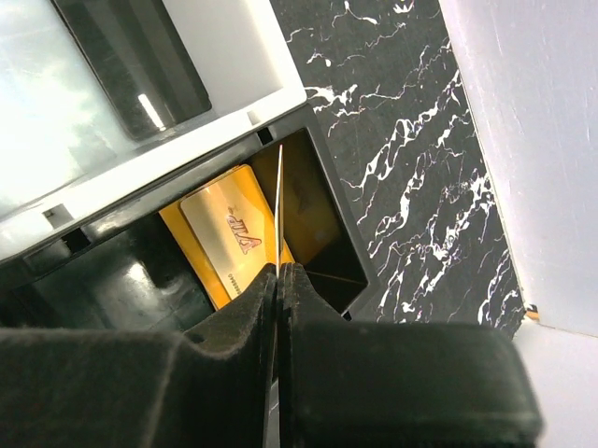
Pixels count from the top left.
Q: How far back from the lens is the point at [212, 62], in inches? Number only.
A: 8
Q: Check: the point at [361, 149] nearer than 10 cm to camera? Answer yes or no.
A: no
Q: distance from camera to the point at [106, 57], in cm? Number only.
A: 19
